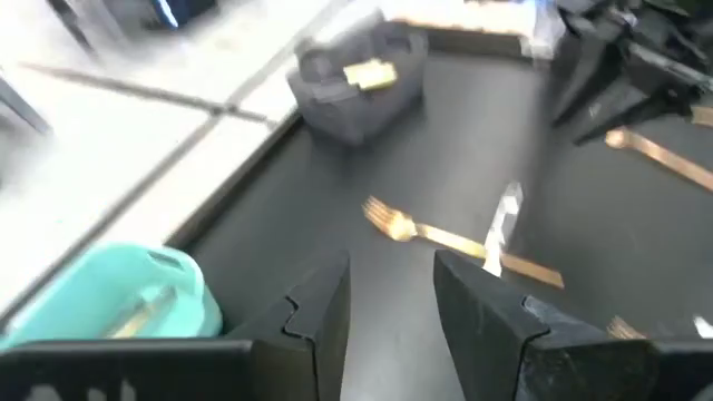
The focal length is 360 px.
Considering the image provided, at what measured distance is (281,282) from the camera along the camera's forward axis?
398 mm

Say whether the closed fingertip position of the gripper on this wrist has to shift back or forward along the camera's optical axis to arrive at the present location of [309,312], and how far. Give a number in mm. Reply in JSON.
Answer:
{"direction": "back", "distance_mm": 43}

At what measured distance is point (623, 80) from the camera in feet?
0.927

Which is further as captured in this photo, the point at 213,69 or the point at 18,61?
the point at 18,61

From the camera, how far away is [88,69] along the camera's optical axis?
9.245 ft

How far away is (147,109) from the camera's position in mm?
2308

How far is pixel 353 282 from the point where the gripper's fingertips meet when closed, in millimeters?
283

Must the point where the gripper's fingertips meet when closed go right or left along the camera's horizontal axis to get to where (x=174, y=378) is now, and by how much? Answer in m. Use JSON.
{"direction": "left", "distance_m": 0.029}

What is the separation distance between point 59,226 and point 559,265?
2143 mm

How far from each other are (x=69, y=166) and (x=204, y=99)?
2.756ft

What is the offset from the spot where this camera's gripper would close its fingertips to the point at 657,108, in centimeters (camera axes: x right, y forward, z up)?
(21.7, 16.3, 9.2)

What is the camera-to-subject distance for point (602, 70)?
0.289 metres

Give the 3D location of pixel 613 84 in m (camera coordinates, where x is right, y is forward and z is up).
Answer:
(0.209, 0.294, 0.099)

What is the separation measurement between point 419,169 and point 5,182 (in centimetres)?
259.0

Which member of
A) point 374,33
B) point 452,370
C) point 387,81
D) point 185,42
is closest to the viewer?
point 452,370

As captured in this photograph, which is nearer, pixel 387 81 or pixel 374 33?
pixel 387 81

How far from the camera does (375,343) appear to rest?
33.9 centimetres

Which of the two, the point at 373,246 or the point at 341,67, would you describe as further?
the point at 341,67

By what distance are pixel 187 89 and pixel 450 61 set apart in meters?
2.250

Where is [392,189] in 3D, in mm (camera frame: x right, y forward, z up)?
(42, 462, 18)

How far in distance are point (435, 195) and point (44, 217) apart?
84.24 inches

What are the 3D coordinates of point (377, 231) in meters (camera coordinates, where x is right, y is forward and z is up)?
(0.020, 0.425, -0.032)

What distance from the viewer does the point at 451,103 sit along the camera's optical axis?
0.560 m

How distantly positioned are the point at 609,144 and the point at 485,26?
34.4cm

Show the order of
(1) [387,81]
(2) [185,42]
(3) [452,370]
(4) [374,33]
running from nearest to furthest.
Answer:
(3) [452,370], (1) [387,81], (4) [374,33], (2) [185,42]

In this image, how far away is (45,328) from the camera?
32.1 cm

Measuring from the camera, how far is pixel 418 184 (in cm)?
46.3
